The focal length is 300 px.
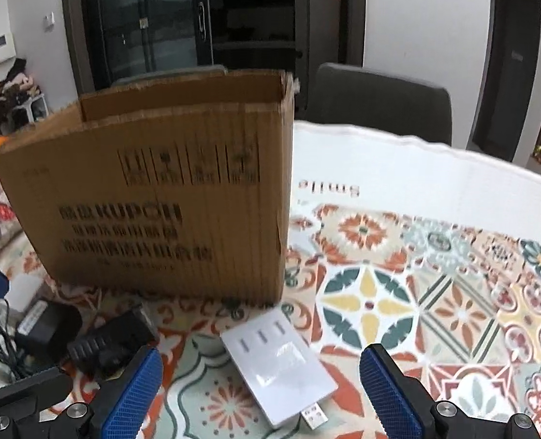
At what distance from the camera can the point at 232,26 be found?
2.77 meters

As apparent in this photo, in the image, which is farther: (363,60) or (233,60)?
(233,60)

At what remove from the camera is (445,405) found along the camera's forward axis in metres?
0.06

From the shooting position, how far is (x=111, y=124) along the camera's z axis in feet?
0.47

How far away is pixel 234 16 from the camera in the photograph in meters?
2.68

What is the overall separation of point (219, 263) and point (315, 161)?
0.28m

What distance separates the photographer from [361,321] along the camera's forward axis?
214 millimetres

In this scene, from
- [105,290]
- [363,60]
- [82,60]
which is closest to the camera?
[105,290]

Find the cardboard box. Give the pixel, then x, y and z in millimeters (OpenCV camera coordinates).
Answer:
(159, 188), at (-65, -20, 168)

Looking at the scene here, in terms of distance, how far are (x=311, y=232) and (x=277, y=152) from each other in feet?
0.53

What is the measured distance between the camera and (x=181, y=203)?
0.17 m

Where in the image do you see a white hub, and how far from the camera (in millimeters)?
(280, 369), 167 millimeters

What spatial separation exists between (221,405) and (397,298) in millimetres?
166

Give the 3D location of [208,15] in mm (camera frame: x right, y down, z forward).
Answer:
(-286, -1034, 1206)

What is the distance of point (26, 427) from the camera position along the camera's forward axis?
0.05m

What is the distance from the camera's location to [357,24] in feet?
3.48

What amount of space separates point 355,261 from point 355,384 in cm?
12.0

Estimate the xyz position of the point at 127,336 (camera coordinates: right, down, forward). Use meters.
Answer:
(-0.098, 0.077, 0.176)

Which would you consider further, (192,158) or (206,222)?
(206,222)
